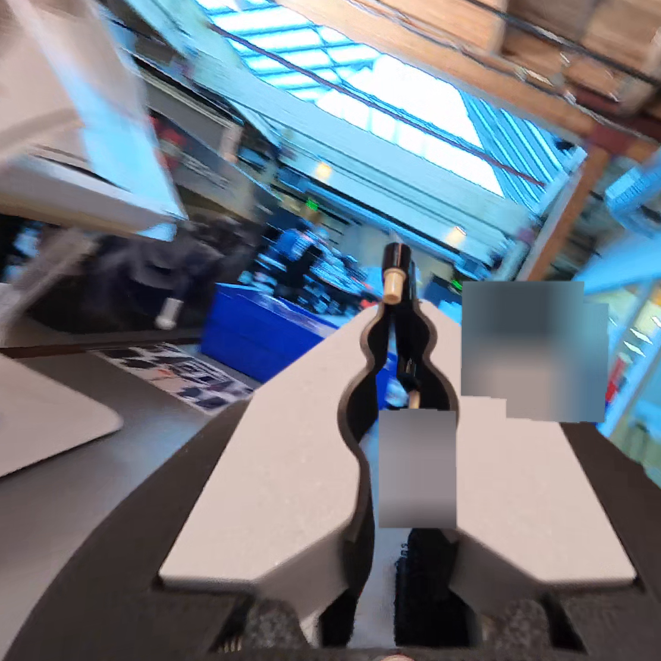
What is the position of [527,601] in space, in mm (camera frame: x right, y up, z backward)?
(25, -35, -56)

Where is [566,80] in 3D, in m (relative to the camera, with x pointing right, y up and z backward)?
(2.106, 2.179, -4.046)

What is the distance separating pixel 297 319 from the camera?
882mm

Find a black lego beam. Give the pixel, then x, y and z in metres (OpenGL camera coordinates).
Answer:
(396, 273), at (0.019, 0.015, -0.130)

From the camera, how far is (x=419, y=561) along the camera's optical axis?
29.7 cm

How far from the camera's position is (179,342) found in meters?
0.73

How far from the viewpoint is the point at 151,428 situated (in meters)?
0.45

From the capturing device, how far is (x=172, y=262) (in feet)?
2.29

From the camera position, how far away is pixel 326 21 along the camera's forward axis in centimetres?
467.9

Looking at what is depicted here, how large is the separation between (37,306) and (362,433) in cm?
57.7

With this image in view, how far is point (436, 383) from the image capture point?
0.321ft

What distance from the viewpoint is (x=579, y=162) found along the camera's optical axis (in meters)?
4.51
